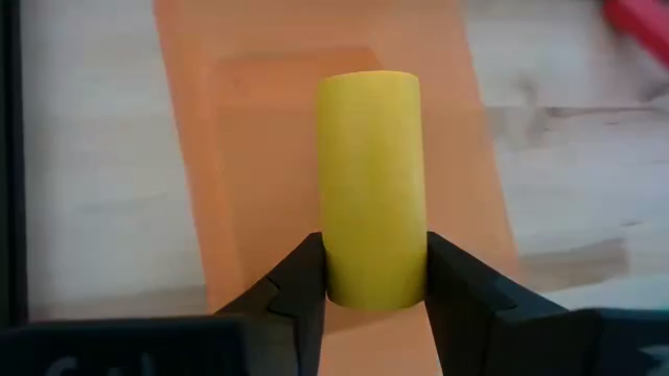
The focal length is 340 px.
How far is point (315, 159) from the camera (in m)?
0.196
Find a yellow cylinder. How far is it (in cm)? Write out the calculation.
Position in the image: (370, 135)
Edge pixels: (365, 72), (378, 309)
Span in pixels = sqrt((378 - 365)^2 + (309 - 72)^2) = 237 px
True span ≈ 6.0 cm
Depth = focal length * true span / span in pixels = 340 * 6.0 / 237 = 8.6 cm
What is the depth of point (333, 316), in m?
0.191
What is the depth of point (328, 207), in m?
0.092
